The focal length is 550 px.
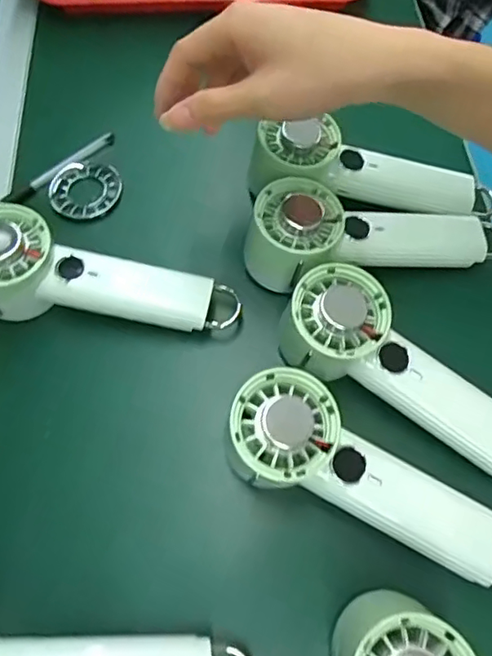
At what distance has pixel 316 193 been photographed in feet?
1.291

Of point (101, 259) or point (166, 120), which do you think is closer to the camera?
point (166, 120)

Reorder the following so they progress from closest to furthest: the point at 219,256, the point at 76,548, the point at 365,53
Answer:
the point at 365,53 < the point at 76,548 < the point at 219,256

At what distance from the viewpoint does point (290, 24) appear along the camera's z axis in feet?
0.926

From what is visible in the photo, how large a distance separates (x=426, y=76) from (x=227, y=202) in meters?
0.247

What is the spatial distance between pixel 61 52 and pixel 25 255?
27.4cm

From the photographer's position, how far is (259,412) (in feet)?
1.072

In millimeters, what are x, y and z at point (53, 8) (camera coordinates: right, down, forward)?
(-191, -318, 526)

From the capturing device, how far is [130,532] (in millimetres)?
453

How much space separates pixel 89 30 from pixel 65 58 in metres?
0.037

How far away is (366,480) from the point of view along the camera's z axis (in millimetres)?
333

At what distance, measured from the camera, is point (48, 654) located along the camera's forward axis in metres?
0.305

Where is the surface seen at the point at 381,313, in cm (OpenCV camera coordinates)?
(8.8, -1.0, 35.8)

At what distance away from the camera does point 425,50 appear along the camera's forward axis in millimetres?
284

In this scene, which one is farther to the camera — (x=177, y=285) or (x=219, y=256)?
(x=219, y=256)

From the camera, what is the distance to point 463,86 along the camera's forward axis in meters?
0.296

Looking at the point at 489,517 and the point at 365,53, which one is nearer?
the point at 365,53

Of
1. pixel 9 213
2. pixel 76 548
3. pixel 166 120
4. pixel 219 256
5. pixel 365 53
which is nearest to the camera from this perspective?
pixel 365 53

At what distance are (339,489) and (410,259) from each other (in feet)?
0.591

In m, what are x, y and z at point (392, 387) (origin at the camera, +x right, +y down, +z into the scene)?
(0.094, 0.038, 0.359)

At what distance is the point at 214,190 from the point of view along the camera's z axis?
510 millimetres

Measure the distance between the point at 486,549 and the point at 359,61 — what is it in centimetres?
28.6

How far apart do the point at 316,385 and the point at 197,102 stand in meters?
0.183
